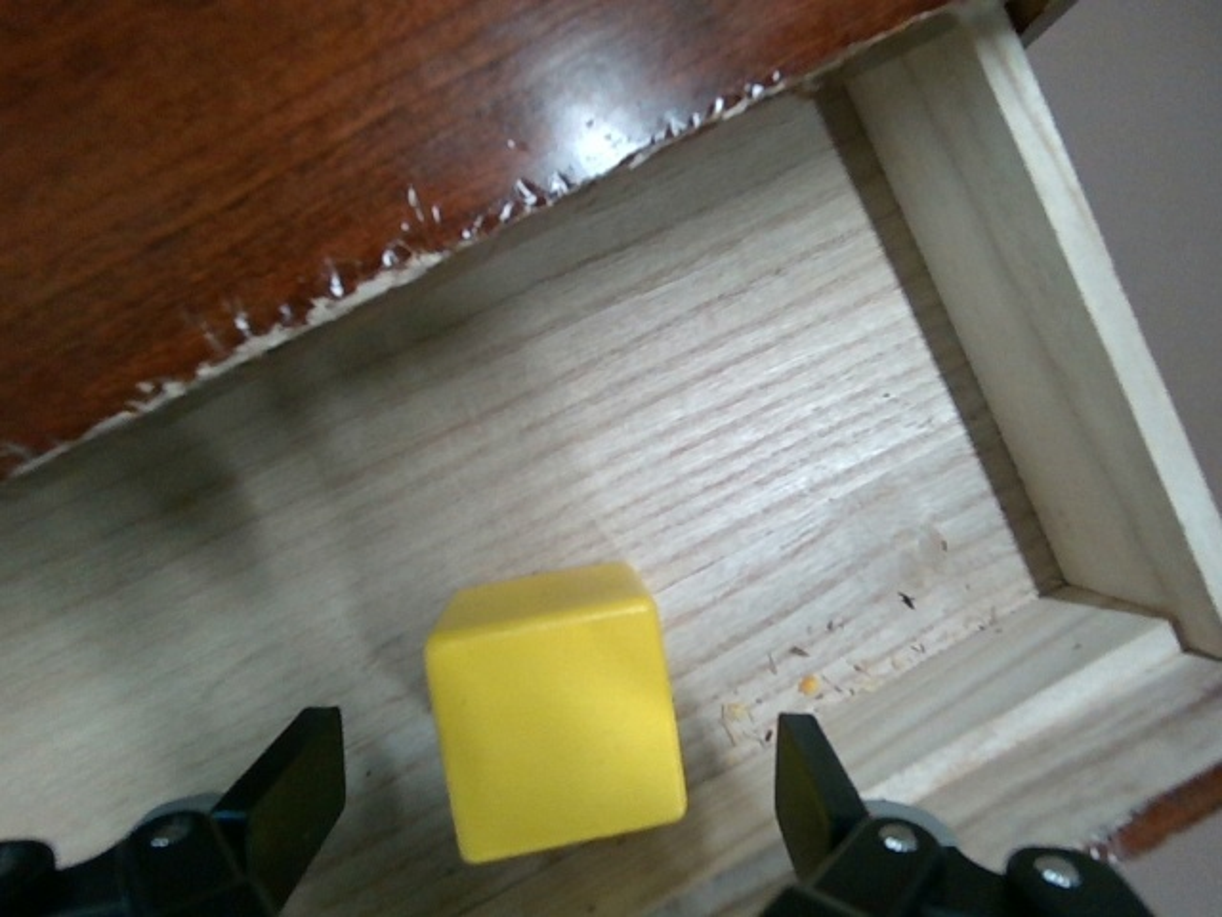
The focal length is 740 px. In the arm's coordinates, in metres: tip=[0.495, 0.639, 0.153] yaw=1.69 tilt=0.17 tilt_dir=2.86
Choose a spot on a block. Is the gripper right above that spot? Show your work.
Block: pixel (548, 686)
Going straight down, the gripper lands at: (567, 730)
Offset right in the picture ≈ -0.004 m
Offset up in the picture ≈ 0.013 m
Picture right, in the arm's axes = (cos(yaw), sin(yaw)) = (cos(1.69), sin(1.69)) = (-0.119, 0.993)
Picture up, in the arm's axes = (-sin(yaw), cos(yaw)) = (-0.993, -0.119)
Move = offset right × picture right + offset up × picture up = -0.004 × (-0.119, 0.993) + 0.013 × (-0.993, -0.119) = (-0.012, -0.006) m
New position = tip + move = (0.495, 0.639) + (-0.012, -0.006) = (0.483, 0.633) m
Distance to move = √((-0.012)² + (-0.006)²) = 0.013 m
Lined up (within 0.02 m)? 0.013 < 0.02, so yes
